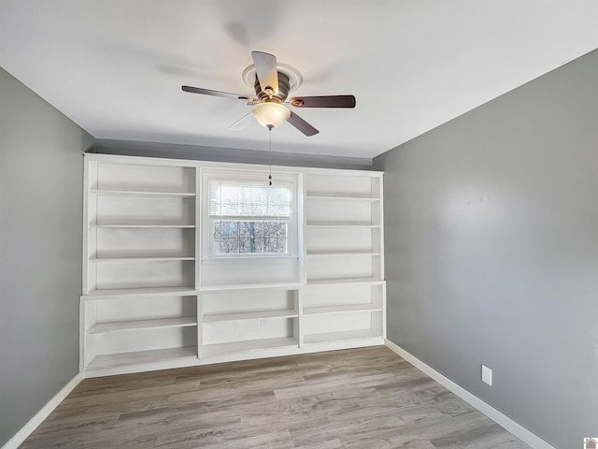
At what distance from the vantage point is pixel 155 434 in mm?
2045

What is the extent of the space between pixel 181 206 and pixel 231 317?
143 centimetres

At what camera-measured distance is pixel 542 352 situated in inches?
73.7

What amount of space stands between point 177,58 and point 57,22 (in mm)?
550

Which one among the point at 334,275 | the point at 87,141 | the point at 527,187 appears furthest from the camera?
the point at 334,275

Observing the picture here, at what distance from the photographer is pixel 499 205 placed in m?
2.17

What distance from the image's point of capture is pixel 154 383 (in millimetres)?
2750

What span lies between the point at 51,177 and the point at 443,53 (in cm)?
301

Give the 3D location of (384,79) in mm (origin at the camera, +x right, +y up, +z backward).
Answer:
(583, 984, -1914)

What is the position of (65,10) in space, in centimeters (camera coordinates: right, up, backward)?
(-108, 99, -130)

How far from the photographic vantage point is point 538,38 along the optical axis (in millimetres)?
1501

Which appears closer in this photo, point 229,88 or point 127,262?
point 229,88

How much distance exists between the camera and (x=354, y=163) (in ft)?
12.9

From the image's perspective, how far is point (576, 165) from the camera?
1.69 meters

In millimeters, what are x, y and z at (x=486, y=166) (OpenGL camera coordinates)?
(1519, 466, -2277)

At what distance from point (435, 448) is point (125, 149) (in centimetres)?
393

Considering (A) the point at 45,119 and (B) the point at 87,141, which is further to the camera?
(B) the point at 87,141

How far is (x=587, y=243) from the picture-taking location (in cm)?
164

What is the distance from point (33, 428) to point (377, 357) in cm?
311

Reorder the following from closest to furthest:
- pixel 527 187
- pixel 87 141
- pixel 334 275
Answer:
pixel 527 187 → pixel 87 141 → pixel 334 275

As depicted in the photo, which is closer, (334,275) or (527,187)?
(527,187)

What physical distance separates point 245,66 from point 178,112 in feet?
3.23

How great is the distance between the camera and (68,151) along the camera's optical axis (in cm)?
256
